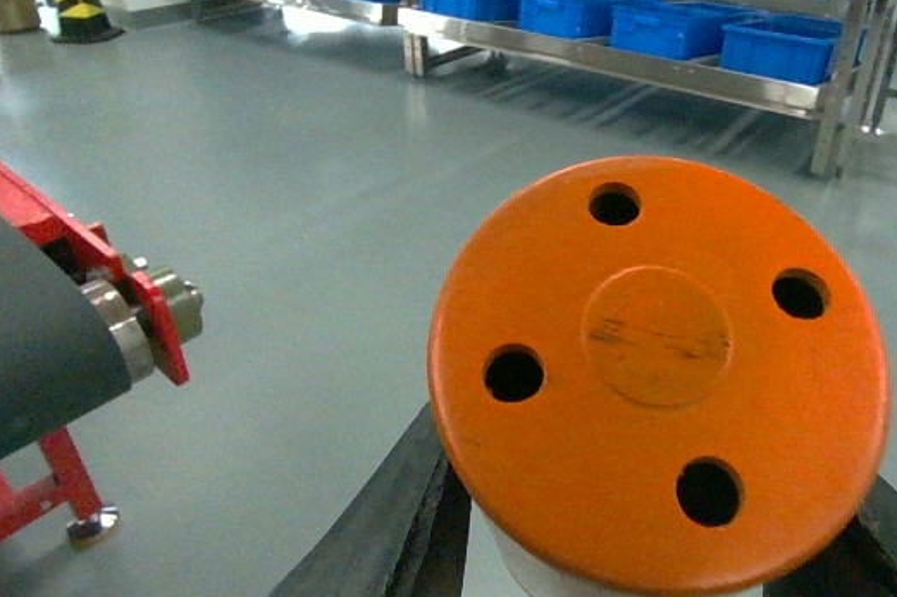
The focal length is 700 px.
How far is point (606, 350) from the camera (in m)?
0.07
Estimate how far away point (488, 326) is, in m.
0.07
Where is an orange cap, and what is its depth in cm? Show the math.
Pixel: (661, 370)
Edge pixels: (431, 376), (887, 376)
Span in pixels = 887 - 431 = 456 px
Physical span ≈ 4.3 cm
Depth = focal length × physical span / span in pixels = 700 × 4.3 / 456 = 6.6 cm
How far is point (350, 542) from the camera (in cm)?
6.8
